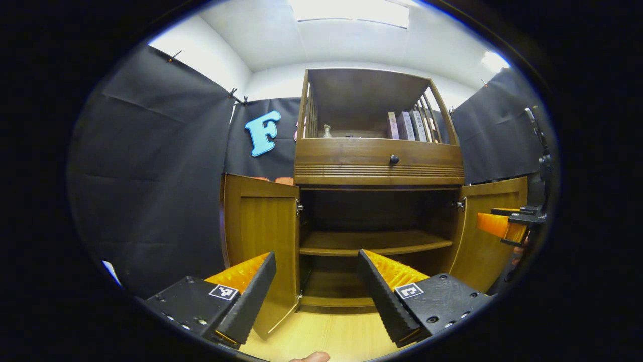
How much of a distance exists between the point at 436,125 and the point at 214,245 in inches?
49.56

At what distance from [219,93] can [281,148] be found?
62.7cm

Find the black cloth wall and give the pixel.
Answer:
[151, 175]

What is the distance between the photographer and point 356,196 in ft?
2.241

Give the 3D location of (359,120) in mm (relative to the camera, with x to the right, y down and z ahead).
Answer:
(224, -394, 824)

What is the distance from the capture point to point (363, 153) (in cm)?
40.6

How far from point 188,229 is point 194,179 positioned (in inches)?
11.41

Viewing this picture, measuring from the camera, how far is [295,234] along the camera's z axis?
1.319 ft

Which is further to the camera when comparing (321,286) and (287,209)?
(321,286)

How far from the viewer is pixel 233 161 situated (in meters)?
0.865

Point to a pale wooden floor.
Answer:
(326, 339)

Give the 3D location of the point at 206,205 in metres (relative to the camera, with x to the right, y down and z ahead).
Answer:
(-0.603, 0.136, 0.689)

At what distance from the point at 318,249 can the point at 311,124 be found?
1.736 ft

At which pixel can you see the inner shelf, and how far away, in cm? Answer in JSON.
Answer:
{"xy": [374, 244], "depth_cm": 46.2}

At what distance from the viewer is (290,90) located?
1.484m

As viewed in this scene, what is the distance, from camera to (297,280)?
411 millimetres

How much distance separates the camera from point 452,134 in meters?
0.387

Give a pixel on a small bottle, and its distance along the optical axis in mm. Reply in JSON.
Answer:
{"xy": [327, 130], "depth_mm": 776}

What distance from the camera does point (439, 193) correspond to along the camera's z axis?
0.484 m

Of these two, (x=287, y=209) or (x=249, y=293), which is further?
(x=287, y=209)

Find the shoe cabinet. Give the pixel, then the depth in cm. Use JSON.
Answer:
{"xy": [378, 165], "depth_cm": 39.7}

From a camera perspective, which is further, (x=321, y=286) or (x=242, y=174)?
(x=242, y=174)
